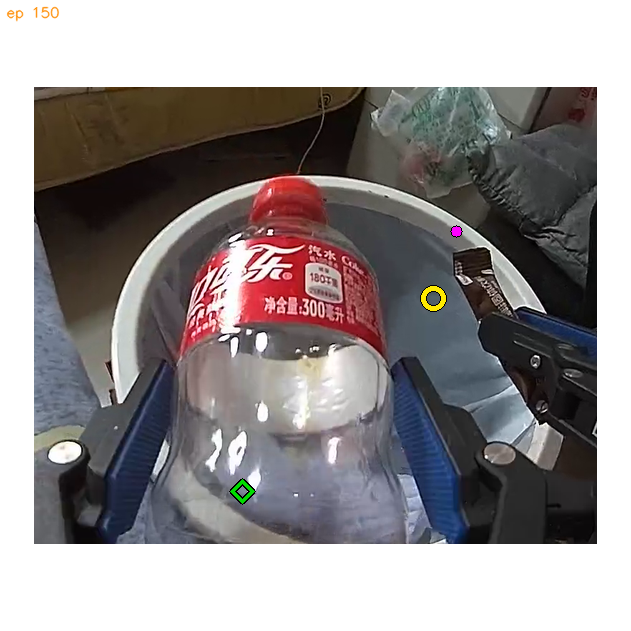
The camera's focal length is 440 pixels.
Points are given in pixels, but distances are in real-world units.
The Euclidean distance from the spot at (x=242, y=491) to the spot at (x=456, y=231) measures 0.237 metres.
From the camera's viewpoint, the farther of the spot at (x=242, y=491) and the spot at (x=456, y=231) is the spot at (x=456, y=231).
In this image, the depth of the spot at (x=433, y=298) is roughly 0.305 metres.
